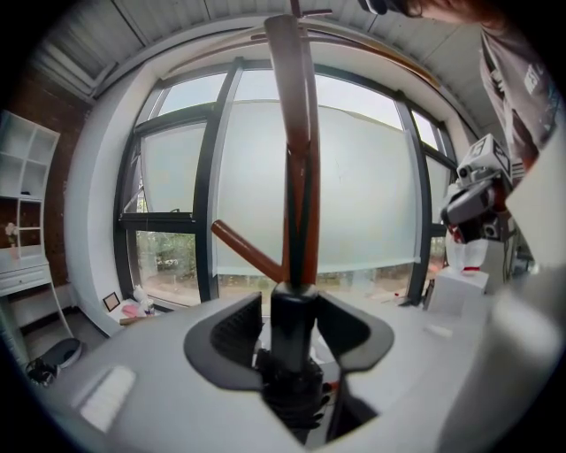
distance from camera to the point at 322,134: 83.6 centimetres
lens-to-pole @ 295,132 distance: 10.2 centimetres
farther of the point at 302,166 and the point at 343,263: the point at 343,263
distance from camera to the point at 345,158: 85.5 centimetres
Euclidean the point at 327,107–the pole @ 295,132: 117.8 centimetres
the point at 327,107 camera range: 83.1 centimetres
